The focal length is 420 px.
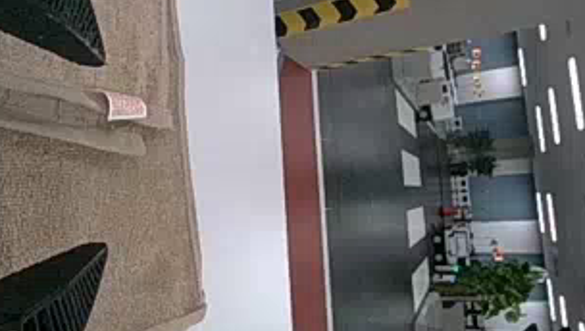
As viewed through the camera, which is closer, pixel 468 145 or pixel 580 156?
pixel 580 156

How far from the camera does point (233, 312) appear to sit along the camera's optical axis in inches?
15.32

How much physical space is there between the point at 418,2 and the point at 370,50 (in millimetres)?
627

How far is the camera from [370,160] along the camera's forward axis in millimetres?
4668

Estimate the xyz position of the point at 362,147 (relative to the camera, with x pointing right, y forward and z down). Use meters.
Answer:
(0.723, 4.423, -0.195)

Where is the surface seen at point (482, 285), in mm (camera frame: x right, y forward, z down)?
(3587, 8250, 2283)

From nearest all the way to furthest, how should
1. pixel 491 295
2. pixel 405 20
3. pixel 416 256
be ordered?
pixel 405 20, pixel 416 256, pixel 491 295

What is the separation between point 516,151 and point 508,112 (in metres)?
1.194

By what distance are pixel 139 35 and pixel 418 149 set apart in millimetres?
8586

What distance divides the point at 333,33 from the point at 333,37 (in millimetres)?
44

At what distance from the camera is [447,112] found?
8.759 m

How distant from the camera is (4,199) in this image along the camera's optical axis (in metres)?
0.196

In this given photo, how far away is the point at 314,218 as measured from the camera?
9.856 ft

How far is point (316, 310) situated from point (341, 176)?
121.5 cm

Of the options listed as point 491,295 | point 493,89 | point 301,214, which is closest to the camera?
point 301,214

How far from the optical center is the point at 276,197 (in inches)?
19.27

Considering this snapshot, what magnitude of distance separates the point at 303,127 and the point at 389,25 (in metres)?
0.949

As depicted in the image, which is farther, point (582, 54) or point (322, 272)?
point (582, 54)

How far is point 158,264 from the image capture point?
0.949ft

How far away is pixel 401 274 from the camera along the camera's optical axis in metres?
5.621

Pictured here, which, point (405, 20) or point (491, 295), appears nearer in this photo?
point (405, 20)

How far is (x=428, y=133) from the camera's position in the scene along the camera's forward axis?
10.177 meters

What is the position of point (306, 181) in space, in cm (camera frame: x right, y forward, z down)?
(9.4, 292.7, 11.1)
